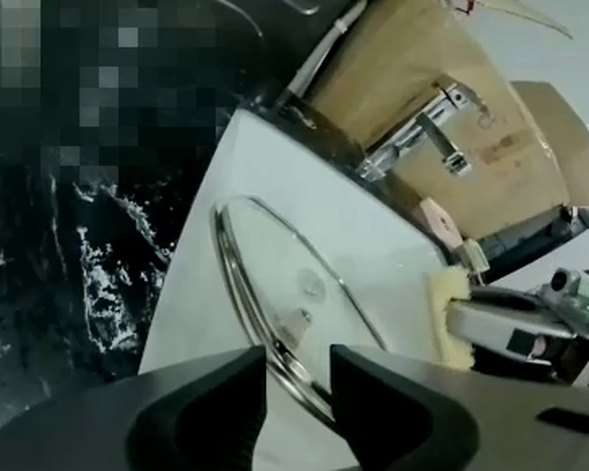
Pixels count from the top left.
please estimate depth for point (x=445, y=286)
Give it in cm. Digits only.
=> 17.0
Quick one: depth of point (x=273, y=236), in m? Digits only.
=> 0.350
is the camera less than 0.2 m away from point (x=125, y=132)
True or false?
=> True.
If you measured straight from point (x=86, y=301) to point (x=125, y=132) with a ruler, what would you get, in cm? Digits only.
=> 10.1
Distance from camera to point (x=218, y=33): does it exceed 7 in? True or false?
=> True.
